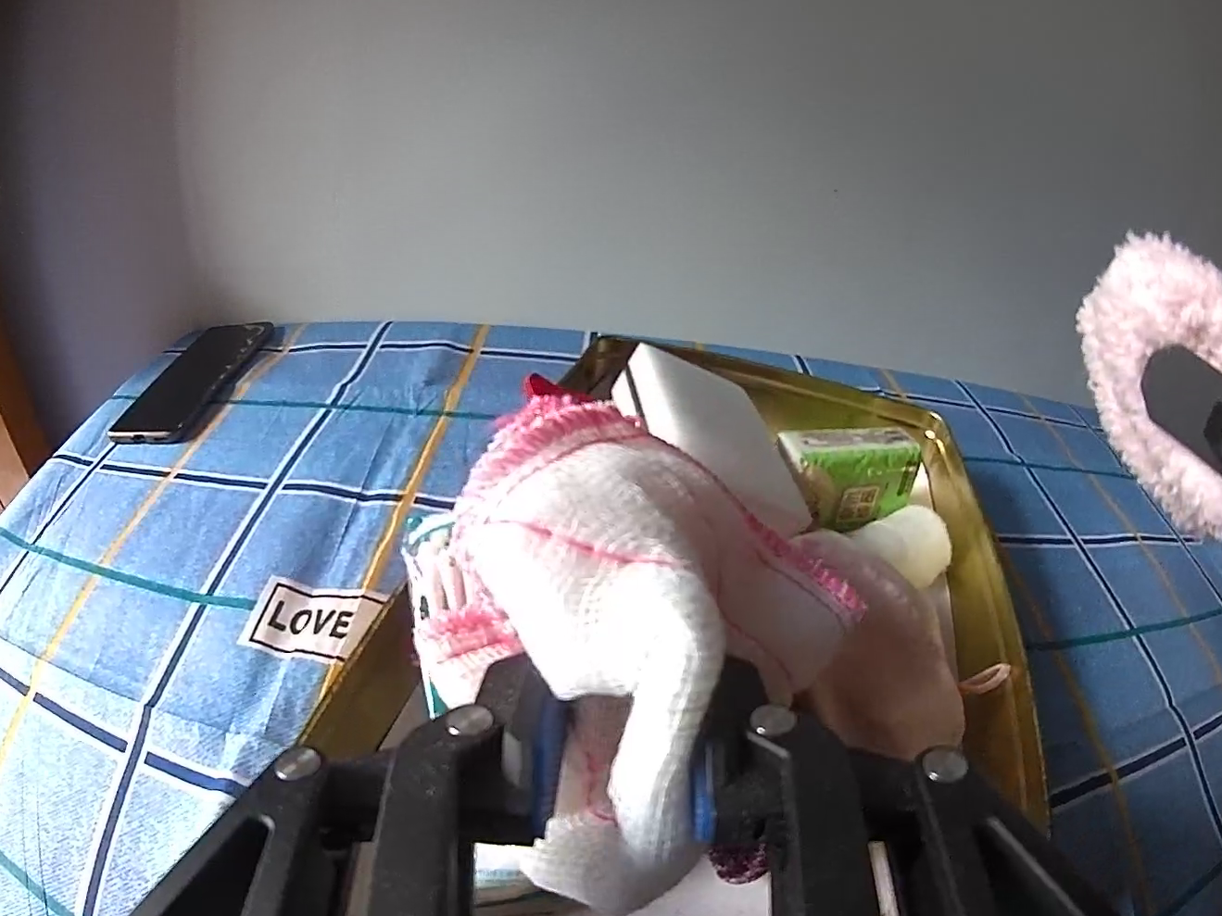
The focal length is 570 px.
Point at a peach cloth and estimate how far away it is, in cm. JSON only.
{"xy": [898, 653], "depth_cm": 15.7}
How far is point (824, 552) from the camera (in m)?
0.174
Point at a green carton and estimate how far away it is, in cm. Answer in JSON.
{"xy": [861, 477], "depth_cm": 22.4}
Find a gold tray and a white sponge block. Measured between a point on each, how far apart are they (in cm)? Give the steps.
Gold tray: at (990, 579), depth ≈ 17.7 cm
White sponge block: at (703, 421), depth ≈ 20.3 cm
Gap in the image plane ≈ 12.4 cm
Depth gap = 20.3 - 17.7 = 2.6 cm
Total distance = √(gap in the image plane² + depth gap²) = √(12.4² + 2.6²) = 12.7 cm
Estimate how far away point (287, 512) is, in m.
0.238
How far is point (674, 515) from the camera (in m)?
0.112
